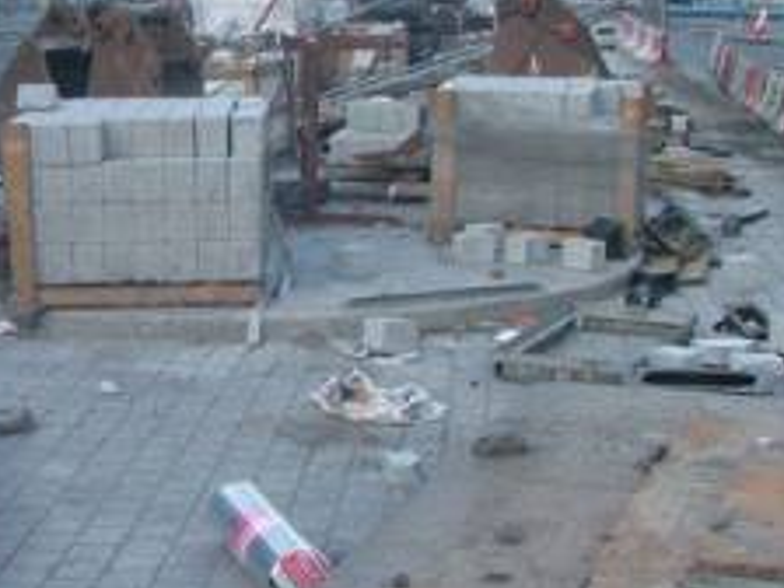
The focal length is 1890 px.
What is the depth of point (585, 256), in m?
11.367
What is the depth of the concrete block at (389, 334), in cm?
969.5
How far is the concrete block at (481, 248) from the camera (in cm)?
1164.1
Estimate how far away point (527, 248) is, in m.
11.625
